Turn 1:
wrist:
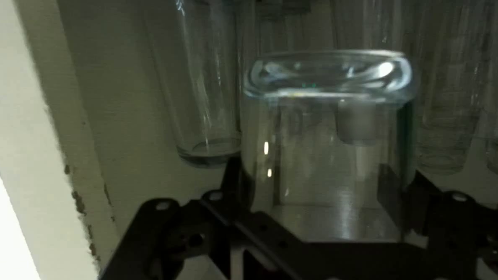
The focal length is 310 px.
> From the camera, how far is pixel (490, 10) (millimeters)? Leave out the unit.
276
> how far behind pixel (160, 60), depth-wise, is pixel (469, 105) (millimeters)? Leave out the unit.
76
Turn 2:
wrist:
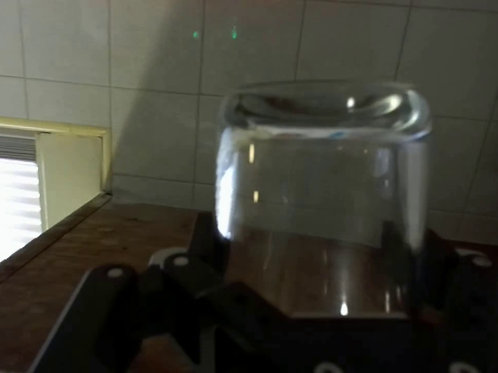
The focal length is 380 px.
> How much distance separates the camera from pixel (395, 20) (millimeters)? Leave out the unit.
410
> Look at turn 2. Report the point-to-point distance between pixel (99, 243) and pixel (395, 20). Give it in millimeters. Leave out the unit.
384
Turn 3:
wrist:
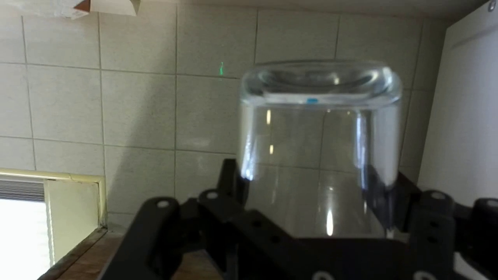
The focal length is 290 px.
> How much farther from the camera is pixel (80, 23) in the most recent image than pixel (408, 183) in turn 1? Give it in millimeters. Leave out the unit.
253
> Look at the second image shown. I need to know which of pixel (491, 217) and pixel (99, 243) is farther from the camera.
pixel (491, 217)
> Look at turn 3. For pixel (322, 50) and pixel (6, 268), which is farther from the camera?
pixel (6, 268)
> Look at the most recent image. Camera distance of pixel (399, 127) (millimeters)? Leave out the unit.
401
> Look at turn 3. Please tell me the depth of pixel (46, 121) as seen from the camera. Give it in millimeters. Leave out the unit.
420
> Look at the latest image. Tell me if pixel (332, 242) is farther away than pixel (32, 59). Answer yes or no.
no
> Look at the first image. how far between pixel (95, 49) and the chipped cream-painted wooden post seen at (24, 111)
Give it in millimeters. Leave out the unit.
68
